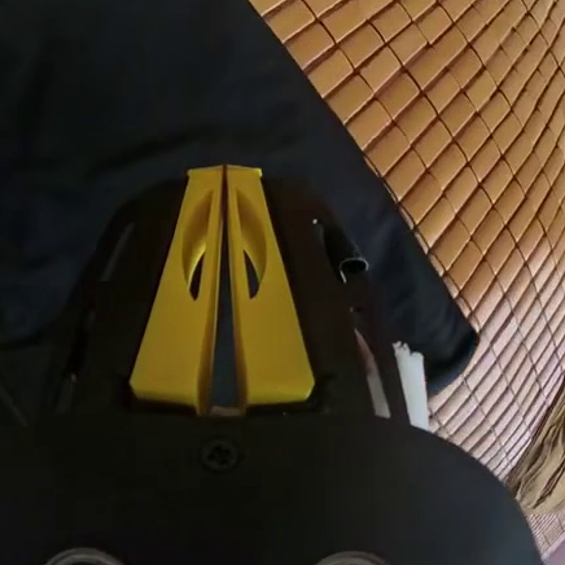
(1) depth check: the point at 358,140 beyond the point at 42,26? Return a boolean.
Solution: true
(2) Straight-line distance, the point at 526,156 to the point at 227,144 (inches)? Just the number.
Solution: 11.8
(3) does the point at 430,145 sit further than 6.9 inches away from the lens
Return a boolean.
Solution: true
